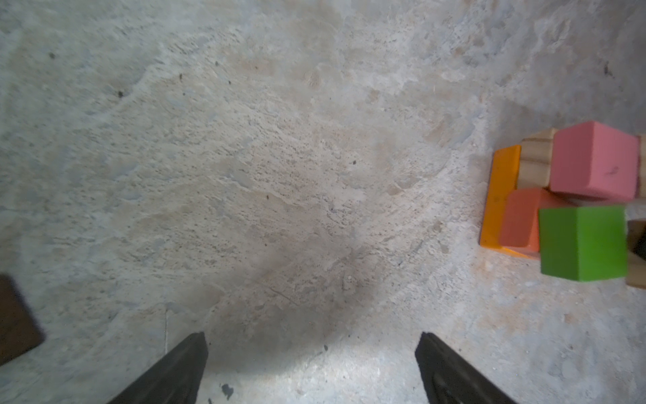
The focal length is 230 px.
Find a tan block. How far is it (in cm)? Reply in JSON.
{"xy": [535, 145], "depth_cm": 12.2}
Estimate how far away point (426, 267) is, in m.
0.131
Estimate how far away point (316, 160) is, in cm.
11.8
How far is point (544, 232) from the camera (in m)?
0.111
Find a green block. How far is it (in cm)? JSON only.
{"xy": [579, 234], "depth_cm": 10.1}
